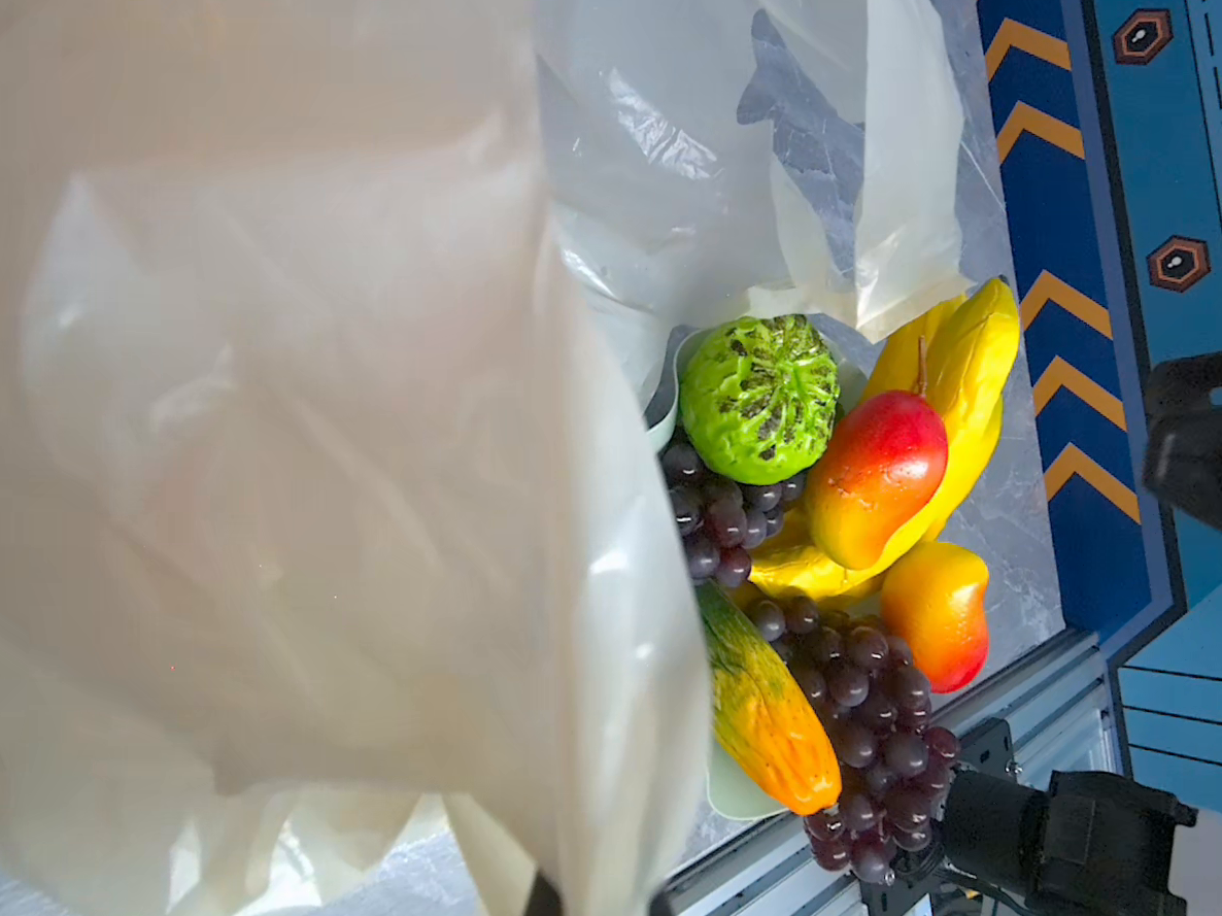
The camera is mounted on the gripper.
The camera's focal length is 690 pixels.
The bumpy green fruit measures 66 millimetres across.
